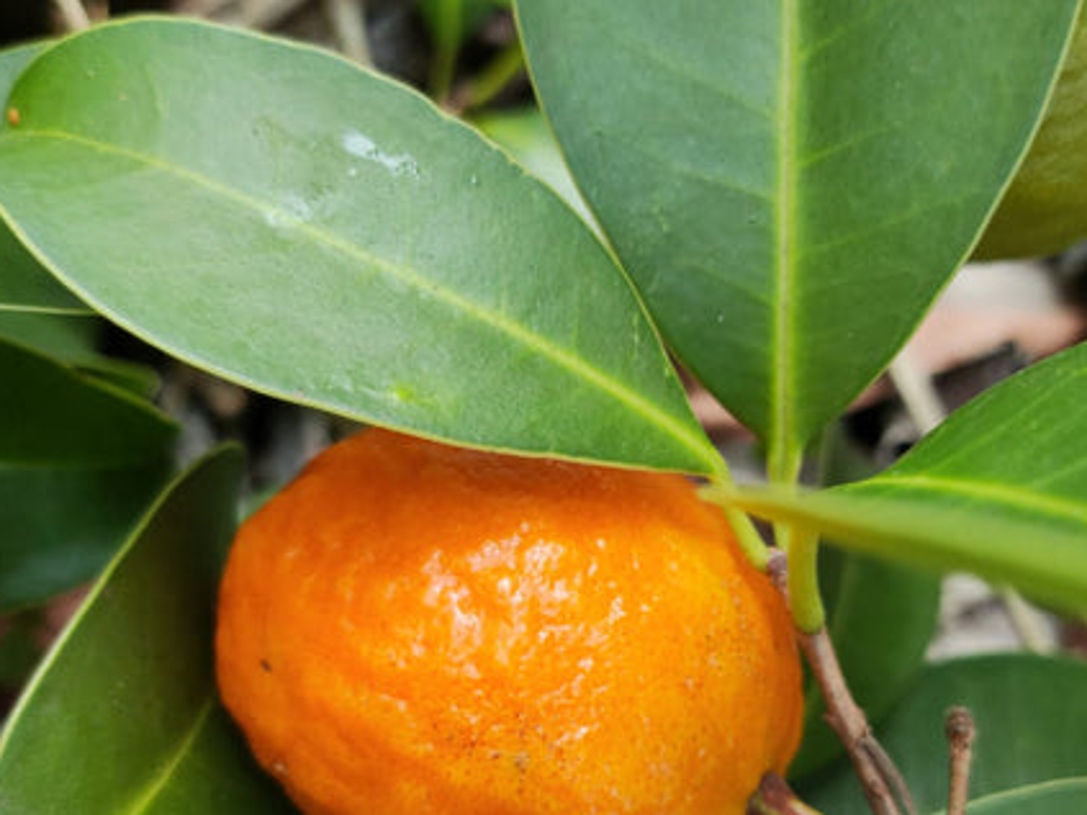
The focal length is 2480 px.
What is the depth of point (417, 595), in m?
0.18
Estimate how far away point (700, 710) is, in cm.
18.0
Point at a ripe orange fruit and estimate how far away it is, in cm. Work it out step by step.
Location: (507, 677)
Edges: (224, 574), (774, 770)
Span in the image = sqrt((774 - 224)**2 + (770 - 574)**2) = 584 px
Actual span ~ 4.2 cm
Depth = focal length * actual span / span in the image = 2480 * 4.2 / 584 = 17.8 cm
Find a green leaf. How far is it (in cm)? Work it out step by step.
Location: (332, 245)
Edges: (14, 96), (713, 456)
Span in the image = sqrt((713 - 14)**2 + (456 - 96)**2) = 786 px
Actual span ~ 5.6 cm
Depth = focal length * actual span / span in the image = 2480 * 5.6 / 786 = 17.7 cm
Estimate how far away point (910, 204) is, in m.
0.18
